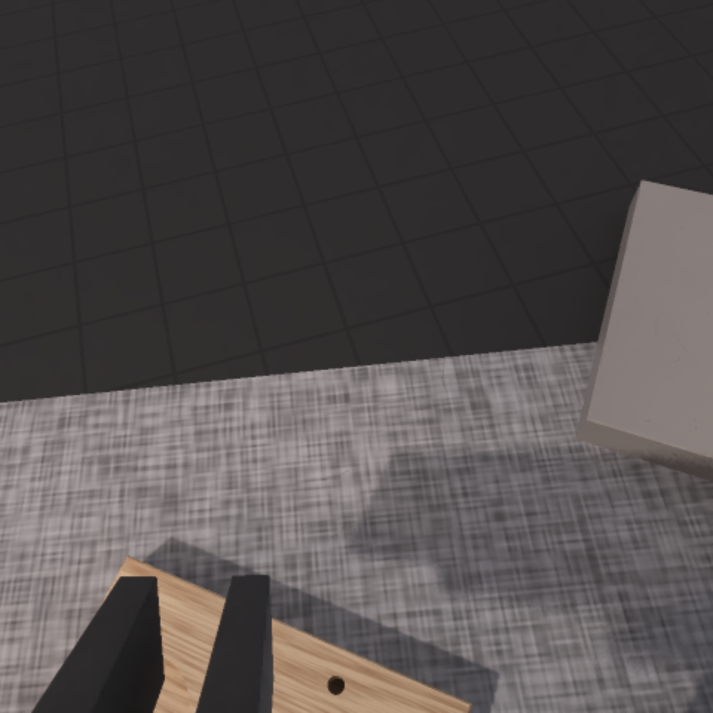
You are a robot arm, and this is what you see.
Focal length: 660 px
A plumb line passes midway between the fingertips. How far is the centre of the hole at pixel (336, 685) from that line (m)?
Roughly 0.025 metres
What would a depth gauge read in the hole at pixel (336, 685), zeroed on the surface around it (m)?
Roughly 0.008 metres
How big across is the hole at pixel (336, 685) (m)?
Roughly 0.004 metres
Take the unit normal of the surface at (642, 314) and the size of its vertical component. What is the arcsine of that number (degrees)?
Roughly 90°
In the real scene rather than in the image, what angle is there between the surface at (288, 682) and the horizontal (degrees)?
Roughly 0°
